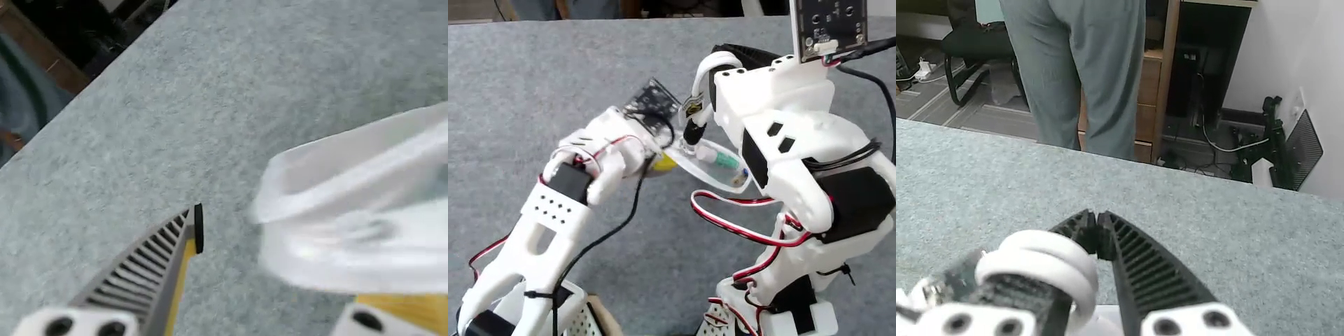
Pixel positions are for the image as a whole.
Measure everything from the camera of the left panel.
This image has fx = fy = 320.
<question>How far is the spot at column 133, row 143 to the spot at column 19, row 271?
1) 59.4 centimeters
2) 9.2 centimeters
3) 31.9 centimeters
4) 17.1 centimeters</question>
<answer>4</answer>
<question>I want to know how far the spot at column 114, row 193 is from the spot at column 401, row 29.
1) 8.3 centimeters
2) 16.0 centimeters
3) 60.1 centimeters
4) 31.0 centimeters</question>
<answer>4</answer>
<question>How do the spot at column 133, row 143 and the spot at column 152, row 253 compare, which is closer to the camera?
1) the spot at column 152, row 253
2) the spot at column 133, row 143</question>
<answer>1</answer>
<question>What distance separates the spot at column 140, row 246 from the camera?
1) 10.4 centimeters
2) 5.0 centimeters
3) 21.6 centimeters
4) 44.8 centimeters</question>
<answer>1</answer>
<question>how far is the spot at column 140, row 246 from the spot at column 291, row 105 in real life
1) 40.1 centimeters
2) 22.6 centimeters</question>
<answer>2</answer>
